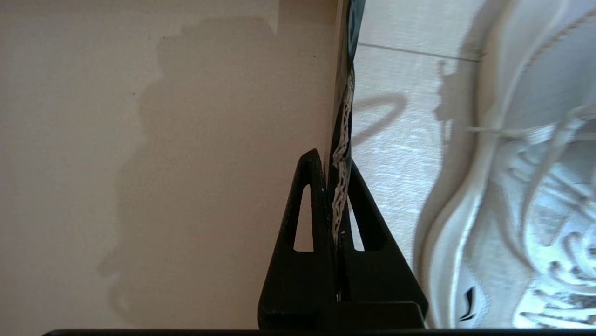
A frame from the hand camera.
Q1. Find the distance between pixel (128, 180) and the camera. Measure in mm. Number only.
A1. 230

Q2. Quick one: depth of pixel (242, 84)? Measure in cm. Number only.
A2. 22.0

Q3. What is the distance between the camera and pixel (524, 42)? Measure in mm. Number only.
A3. 202

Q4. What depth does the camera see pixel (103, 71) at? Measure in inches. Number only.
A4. 8.5

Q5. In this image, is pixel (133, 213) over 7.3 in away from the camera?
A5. yep

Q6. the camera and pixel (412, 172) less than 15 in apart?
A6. yep

